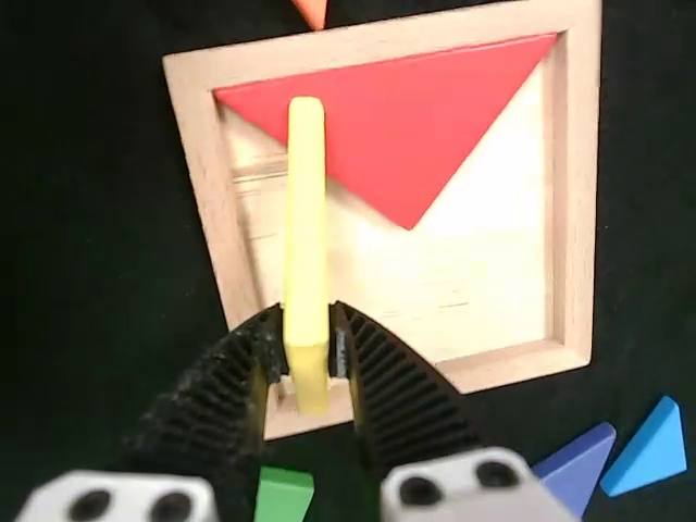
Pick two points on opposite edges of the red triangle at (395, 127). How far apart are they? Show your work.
Real span ≈ 4.9 cm
Opposite edges: (384, 61), (412, 226)
Span in pixels = √((412 - 384)² + (226 - 61)²) = 167 px
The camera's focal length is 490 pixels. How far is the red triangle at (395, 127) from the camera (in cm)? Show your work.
Distance from the camera = focal length × real span / span in pixels = 490 × 4.9 / 167 = 14.4 cm
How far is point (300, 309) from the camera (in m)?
0.114
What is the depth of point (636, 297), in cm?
18.8
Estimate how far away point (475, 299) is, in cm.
17.4
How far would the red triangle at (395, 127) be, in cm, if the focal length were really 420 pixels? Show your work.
Distance from the camera = focal length × real span / span in pixels = 420 × 4.9 / 167 = 12.3 cm
